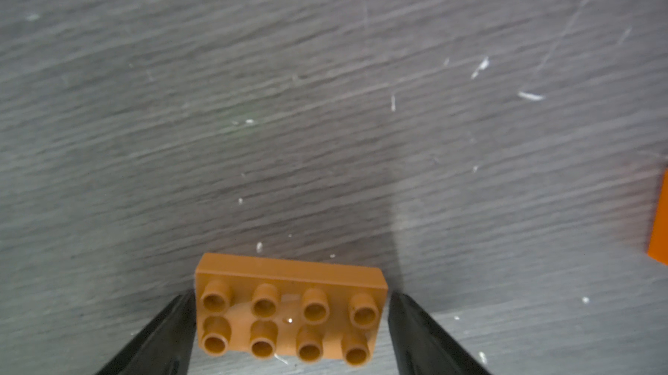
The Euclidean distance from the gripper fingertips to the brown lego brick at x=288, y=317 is 0.01 m.
